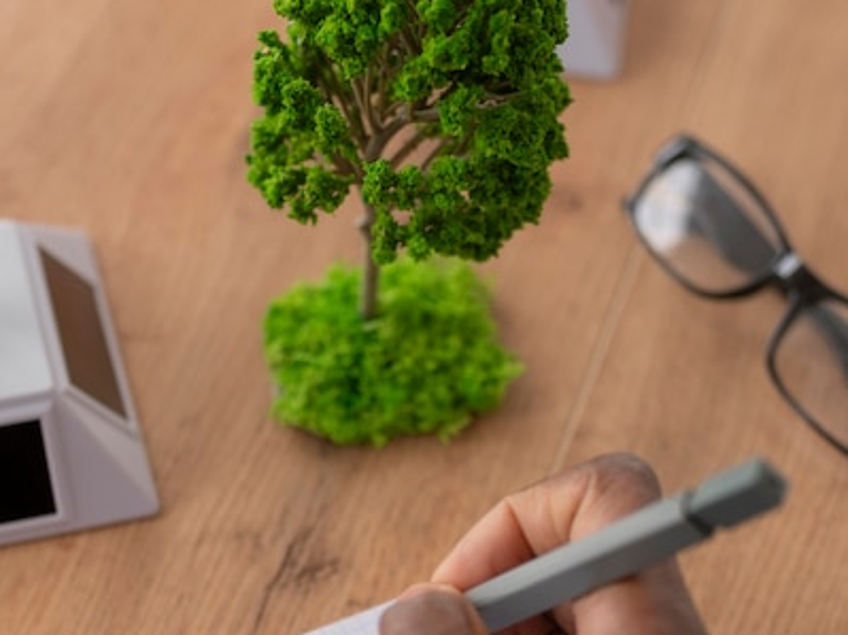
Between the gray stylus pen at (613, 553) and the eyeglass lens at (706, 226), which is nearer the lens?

gray stylus pen

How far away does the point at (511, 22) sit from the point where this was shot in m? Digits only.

0.678

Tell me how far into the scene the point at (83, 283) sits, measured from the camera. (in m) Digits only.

0.825

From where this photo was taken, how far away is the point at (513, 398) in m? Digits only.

0.809

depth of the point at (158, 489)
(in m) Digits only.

0.792

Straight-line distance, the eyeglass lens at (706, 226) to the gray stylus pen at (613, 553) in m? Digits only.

0.256

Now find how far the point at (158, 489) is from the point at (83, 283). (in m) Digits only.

0.080

